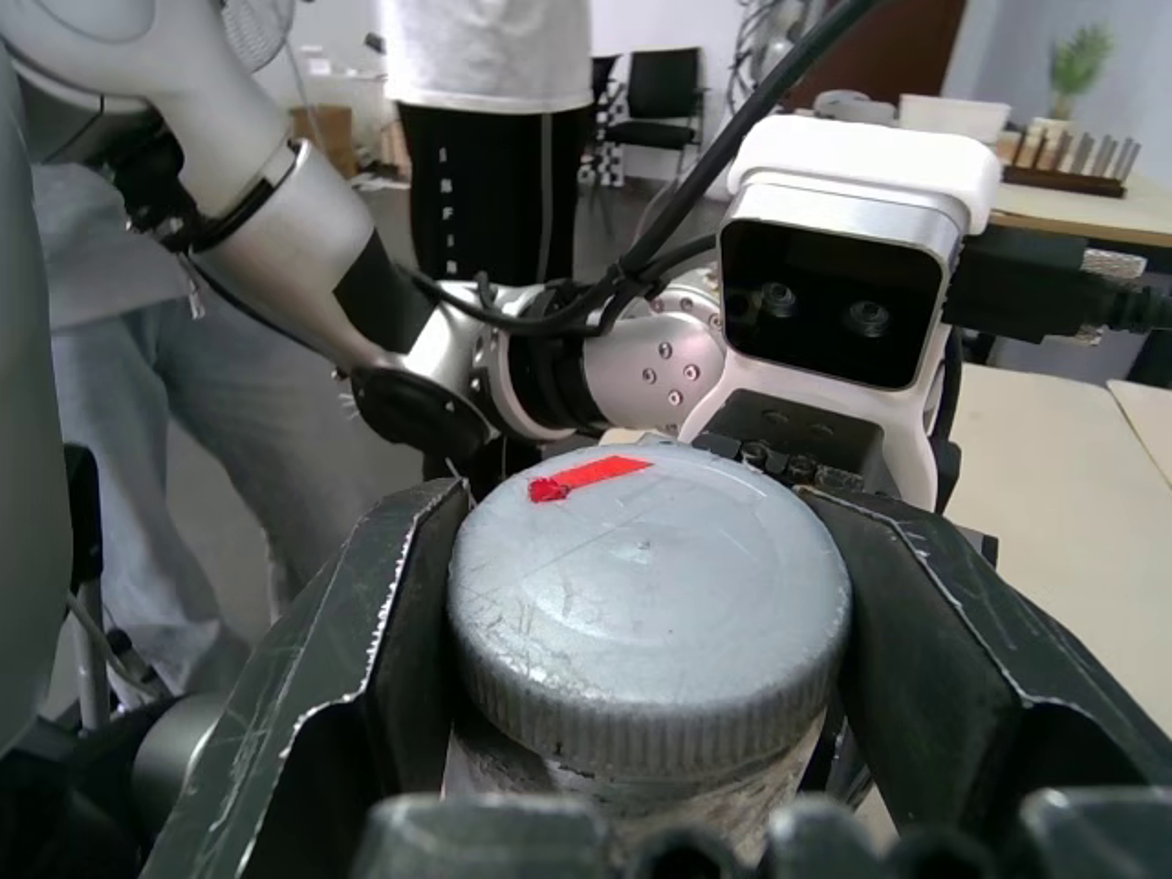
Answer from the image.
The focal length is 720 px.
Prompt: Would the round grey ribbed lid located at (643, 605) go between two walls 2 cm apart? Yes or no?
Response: No.

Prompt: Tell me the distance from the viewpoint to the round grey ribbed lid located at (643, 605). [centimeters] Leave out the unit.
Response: 7.5

